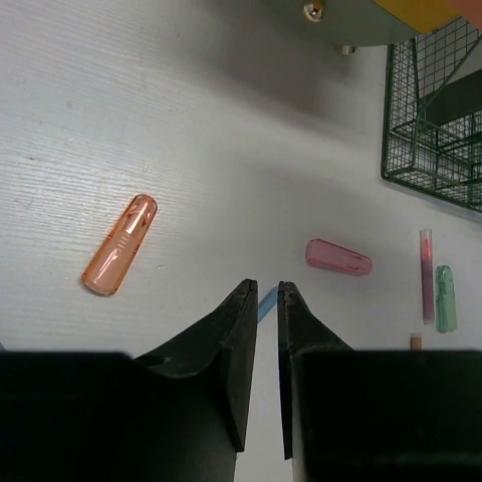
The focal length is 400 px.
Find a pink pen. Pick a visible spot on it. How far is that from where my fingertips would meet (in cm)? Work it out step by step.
Where the fingertips would meet: pixel (267, 289), depth ≈ 14.9 cm
Pink pen: pixel (426, 233), depth ≈ 50.2 cm
Forward = object depth - fingertip depth = 50.2 - 14.9 = 35.3 cm
Right of the fingertips ≈ 19.0 cm
Down from the fingertips ≈ -3.1 cm
Straight-line distance = sqrt(forward^2 + right^2 + down^2) = sqrt(35.3^2 + 19.0^2 + (-3.1)^2) = 40.2 cm
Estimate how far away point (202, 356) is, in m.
0.08
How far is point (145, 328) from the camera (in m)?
0.32
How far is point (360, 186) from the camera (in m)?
0.46
